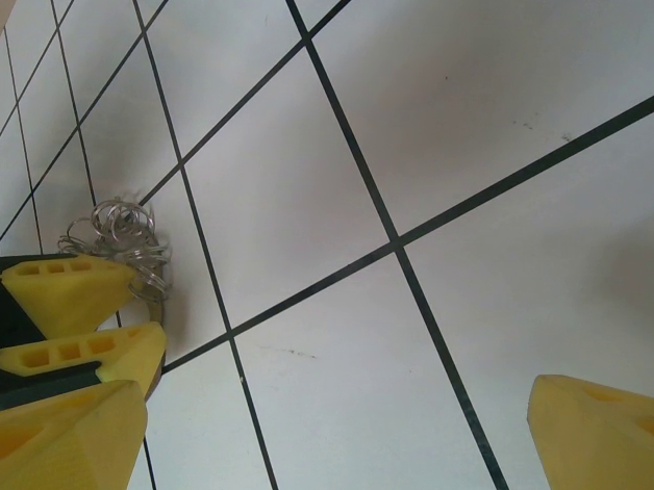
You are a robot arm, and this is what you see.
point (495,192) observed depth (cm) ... 13
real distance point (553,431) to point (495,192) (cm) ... 7
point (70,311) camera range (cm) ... 22
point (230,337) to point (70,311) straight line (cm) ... 9
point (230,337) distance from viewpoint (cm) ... 20
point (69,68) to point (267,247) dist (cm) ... 26
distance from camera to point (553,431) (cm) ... 8
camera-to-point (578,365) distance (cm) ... 11
